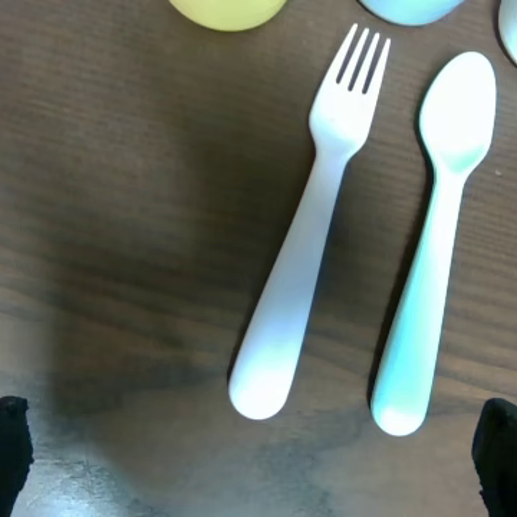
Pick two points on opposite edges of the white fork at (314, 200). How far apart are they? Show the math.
Actual size ≈ 16.7 cm
Edge pixels: (249, 416), (367, 29)
Size in the image = √((367 - 249)² + (416 - 29)²) = 405 px
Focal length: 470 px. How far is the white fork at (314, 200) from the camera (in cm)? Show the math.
Distance = focal length · actual size / size in the image = 470 · 16.7 / 405 = 19.4 cm
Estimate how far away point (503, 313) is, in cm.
19.5
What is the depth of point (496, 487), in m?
0.084
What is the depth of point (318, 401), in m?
0.178
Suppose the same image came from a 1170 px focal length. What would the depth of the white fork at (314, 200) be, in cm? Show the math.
Distance = focal length · actual size / size in the image = 1170 · 16.7 / 405 = 48.2 cm
